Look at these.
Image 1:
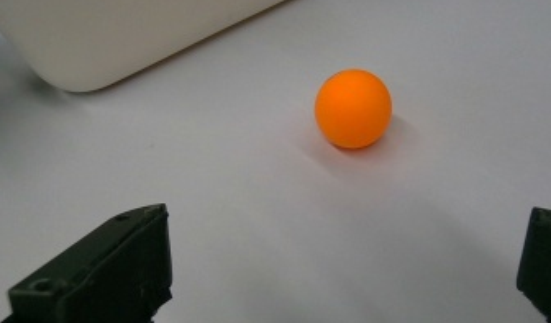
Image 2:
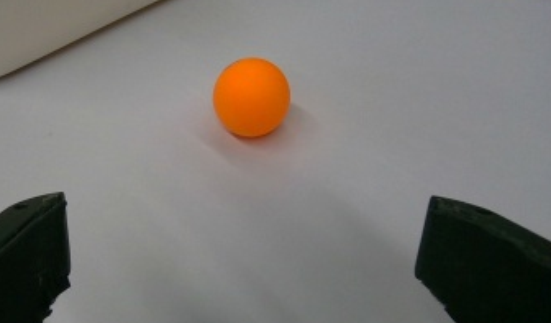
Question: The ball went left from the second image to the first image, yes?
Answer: no

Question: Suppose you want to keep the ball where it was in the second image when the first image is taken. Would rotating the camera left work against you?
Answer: yes

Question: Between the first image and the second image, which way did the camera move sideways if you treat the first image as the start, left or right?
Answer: right

